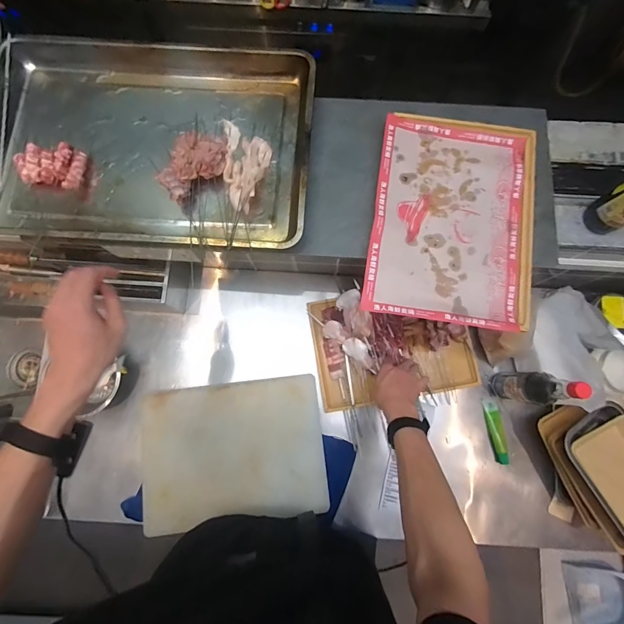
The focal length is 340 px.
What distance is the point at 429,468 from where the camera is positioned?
0.478 meters

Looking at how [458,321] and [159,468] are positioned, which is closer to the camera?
[458,321]

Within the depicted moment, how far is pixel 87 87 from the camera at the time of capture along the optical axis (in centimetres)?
64.3

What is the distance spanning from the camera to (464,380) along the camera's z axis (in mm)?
782

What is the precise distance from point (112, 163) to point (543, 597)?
6.879 feet

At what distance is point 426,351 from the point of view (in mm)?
789

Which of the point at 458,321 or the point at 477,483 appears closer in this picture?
the point at 458,321

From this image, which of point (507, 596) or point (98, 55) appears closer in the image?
point (98, 55)

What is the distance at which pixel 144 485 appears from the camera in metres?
0.742

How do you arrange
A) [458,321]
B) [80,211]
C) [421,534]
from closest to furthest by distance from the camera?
[421,534] → [458,321] → [80,211]

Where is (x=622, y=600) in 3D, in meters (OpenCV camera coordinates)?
(1.222, 1.136, 1.352)

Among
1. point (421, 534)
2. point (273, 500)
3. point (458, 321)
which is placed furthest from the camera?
point (273, 500)

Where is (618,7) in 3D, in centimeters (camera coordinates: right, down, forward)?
(136.6, -135.8, 153.3)

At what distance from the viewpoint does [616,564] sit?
54.48 inches

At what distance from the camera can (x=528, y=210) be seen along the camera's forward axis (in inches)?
23.18

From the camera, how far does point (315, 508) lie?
0.731 meters

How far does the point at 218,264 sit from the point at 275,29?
116.2 cm

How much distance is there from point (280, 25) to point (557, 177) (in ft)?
4.228

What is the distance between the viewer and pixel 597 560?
4.473 feet

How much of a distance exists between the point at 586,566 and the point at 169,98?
6.870 feet

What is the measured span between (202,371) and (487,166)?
0.748 metres

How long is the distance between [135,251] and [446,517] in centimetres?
66.7

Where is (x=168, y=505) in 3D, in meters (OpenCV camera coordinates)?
(-0.307, 0.415, 0.736)
